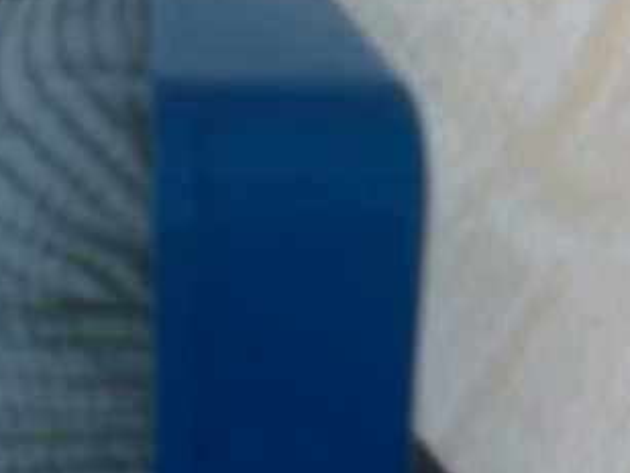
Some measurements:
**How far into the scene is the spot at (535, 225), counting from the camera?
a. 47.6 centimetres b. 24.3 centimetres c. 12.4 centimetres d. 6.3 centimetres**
a

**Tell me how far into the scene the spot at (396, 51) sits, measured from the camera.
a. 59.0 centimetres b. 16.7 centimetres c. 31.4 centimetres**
a

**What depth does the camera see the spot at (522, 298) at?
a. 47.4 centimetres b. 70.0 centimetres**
a

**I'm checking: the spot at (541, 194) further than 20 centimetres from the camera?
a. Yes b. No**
a

